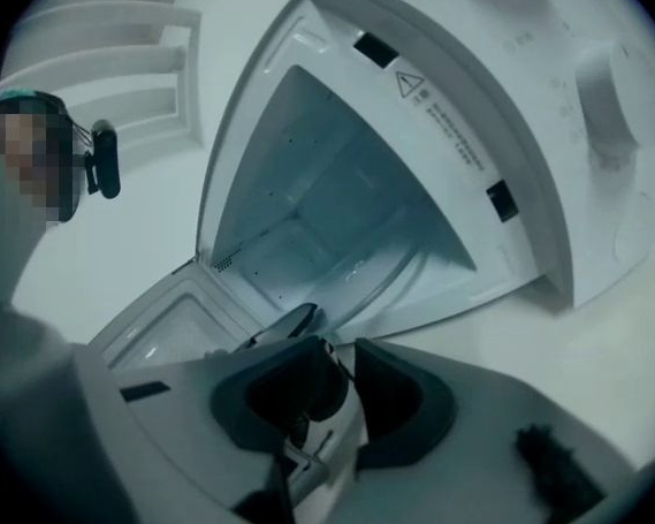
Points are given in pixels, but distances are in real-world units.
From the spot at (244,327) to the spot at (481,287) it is 11.4 inches.
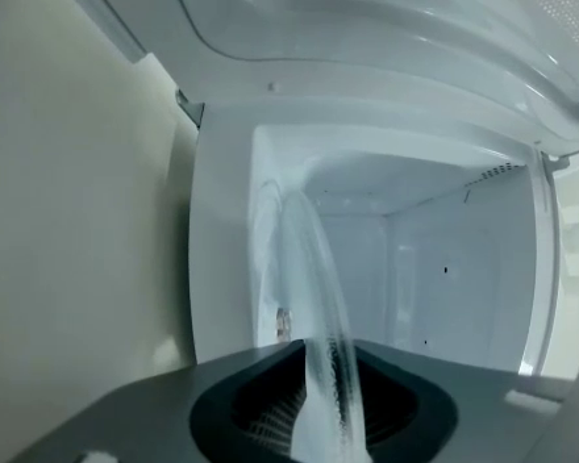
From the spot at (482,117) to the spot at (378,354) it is 4.7 inches.
